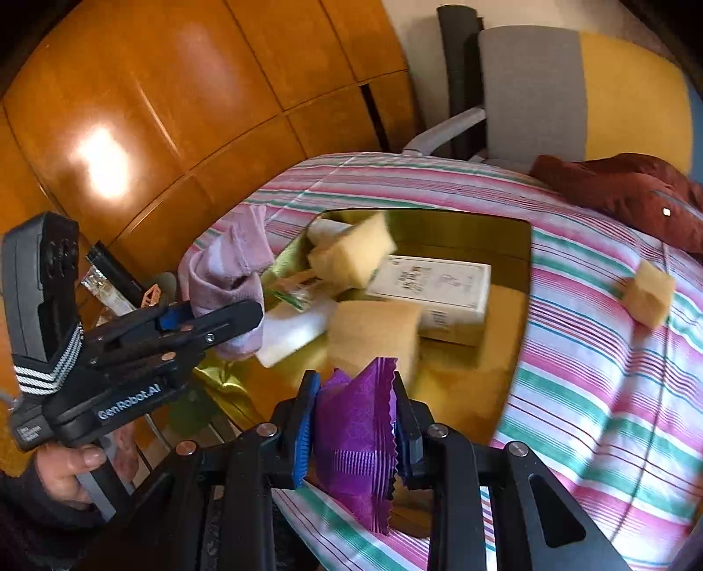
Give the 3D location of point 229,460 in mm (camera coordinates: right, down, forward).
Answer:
(-34, 44, 61)

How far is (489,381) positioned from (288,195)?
1.718ft

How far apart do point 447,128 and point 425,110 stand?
0.59m

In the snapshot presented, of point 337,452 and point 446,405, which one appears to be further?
point 446,405

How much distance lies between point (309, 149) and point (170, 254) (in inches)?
24.84

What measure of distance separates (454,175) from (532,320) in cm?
29.7

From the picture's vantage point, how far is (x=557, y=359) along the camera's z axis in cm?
16.9

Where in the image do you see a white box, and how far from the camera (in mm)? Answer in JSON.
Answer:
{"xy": [435, 281], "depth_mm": 191}

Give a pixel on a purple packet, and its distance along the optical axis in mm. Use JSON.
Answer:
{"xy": [356, 444], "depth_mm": 77}

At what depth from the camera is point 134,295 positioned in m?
0.53

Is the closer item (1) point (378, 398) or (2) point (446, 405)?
(1) point (378, 398)

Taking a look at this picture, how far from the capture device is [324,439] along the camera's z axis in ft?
0.27

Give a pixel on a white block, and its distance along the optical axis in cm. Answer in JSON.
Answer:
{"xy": [295, 330], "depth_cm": 21.6}

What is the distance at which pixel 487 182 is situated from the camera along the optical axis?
1.143 ft

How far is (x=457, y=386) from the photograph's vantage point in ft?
0.60

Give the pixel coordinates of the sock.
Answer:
(233,264)

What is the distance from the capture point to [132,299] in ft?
1.72

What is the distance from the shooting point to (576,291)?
0.20m

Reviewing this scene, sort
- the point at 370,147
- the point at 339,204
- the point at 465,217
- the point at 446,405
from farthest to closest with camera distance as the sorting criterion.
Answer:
1. the point at 370,147
2. the point at 339,204
3. the point at 465,217
4. the point at 446,405

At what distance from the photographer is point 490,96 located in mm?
595

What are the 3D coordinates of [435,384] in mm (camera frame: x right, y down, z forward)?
(64, 60, 191)
